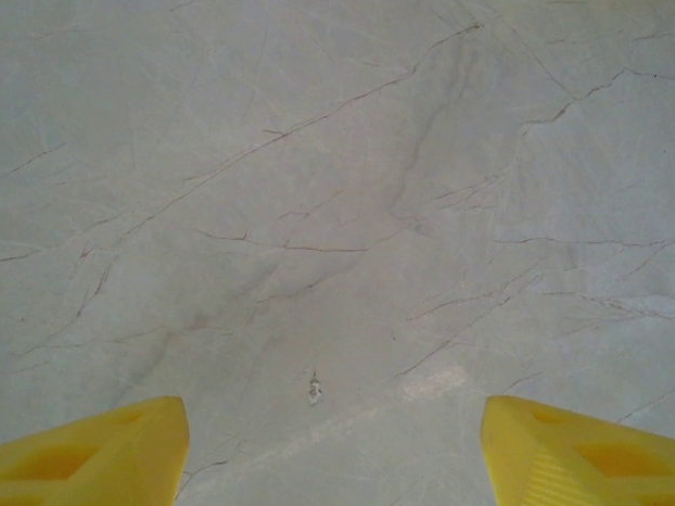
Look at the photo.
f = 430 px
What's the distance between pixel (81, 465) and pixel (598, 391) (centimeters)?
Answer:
20.6 cm.
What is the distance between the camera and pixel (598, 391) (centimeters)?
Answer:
19.3 cm.
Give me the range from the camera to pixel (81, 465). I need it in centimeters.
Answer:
6.4 cm.
